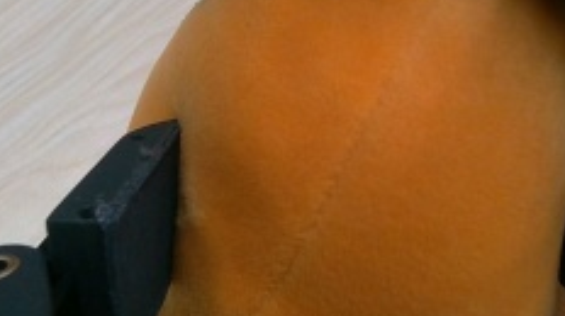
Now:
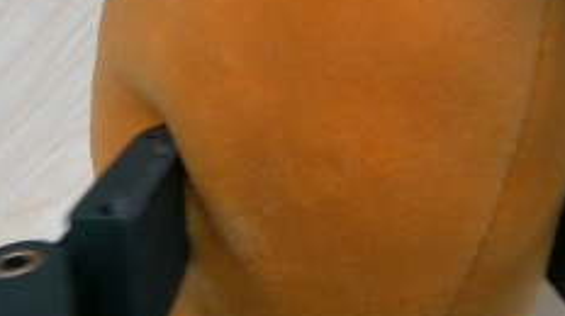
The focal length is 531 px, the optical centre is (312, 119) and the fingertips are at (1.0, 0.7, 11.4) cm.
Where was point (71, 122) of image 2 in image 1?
[100, 95]
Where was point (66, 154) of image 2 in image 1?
[93, 123]
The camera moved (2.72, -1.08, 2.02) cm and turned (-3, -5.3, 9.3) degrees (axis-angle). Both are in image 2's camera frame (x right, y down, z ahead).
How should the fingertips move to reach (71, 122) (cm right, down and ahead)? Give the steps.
In image 1: (100, 95)
Lens distortion: small
Corrected for the turn = (100, 95) rotated by (3, 5.3, -9.3) degrees = (151, 98)
Shift in x = 151 − 71 = 80 px
Pixels from centre = 151 − 312 = -161 px
Depth = (focal length × move right − pixels from centre × move ahead) / shift = (531 × 2.72 − (-161) × 2.02) / 80 = (1444.32 − (-325.22)) / 80 = 1769.54 / 80 = 22.1 cm
Right of the camera = (x − centre x) × depth / focal length = (71 − 312) × 22.1 / 531 = -10.0 cm
Down from the camera = (y − centre y) × depth / focal length = (122 − 119) × 22.1 / 531 = 0.1 cm
From the fingertips = (right, down, depth) − fingertips = (-10.0, 0.1, 22.1) − (1.0, 0.7, 11.4) = (-11.0, -0.6, 10.7) cm
Would the fingertips close on that exact spot? no
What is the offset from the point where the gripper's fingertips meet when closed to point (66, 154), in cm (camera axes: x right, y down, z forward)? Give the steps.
In image 1: (93, 123)
Lens distortion: small
Corrected for the turn = (93, 123) rotated by (3, 5.3, -9.3) degrees = (150, 126)
Shift in x = 150 − 66 = 84 px
Pixels from centre = 150 − 312 = -162 px
Depth = (focal length × move right − pixels from centre × move ahead) / shift = (531 × 2.72 − (-162) × 2.02) / 84 = (1444.32 − (-327.24)) / 84 = 1771.56 / 84 = 21.1 cm
Right of the camera = (x − centre x) × depth / focal length = (66 − 312) × 21.1 / 531 = -9.8 cm
Down from the camera = (y − centre y) × depth / focal length = (154 − 119) × 21.1 / 531 = 1.4 cm
From the fingertips = (right, down, depth) − fingertips = (-9.8, 1.4, 21.1) − (1.0, 0.7, 11.4) = (-10.8, 0.7, 9.7) cm
Would the fingertips close on that exact spot? no
